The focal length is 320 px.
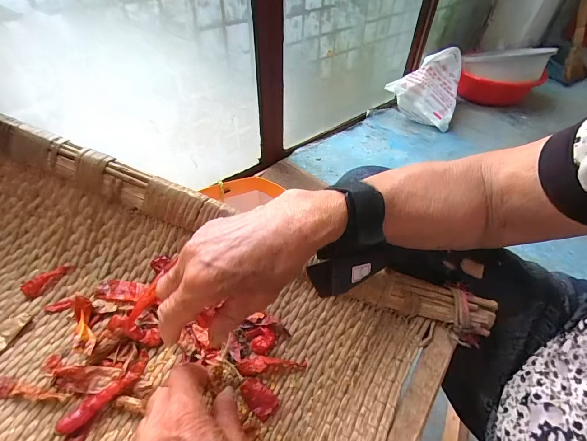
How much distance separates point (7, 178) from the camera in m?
0.386

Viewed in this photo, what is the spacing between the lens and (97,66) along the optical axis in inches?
27.80

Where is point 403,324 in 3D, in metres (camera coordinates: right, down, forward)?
(0.105, 0.099, 0.301)

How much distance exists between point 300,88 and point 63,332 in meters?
1.264

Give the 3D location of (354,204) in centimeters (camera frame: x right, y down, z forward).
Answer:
(4.6, -1.2, 23.6)

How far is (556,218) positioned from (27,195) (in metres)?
0.543

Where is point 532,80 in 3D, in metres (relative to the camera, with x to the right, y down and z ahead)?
(1.134, -0.663, 1.499)

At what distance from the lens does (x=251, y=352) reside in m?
0.303

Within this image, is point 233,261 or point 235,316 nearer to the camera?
point 233,261

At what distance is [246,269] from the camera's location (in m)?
0.210

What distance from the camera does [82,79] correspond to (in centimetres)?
69.8

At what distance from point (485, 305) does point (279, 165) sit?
3.107 feet

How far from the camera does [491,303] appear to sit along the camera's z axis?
29.9 centimetres

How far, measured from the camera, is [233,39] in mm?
904

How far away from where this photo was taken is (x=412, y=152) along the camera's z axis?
1.298 meters

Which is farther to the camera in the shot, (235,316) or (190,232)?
(190,232)

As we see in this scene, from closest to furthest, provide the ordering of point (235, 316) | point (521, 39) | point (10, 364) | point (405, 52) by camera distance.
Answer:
point (235, 316), point (10, 364), point (405, 52), point (521, 39)

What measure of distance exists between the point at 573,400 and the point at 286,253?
224mm

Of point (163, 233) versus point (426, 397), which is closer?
point (426, 397)

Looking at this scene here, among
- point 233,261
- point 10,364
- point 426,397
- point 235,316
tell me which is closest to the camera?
point 233,261

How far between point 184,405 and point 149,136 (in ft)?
2.676

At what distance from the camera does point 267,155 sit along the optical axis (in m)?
1.216
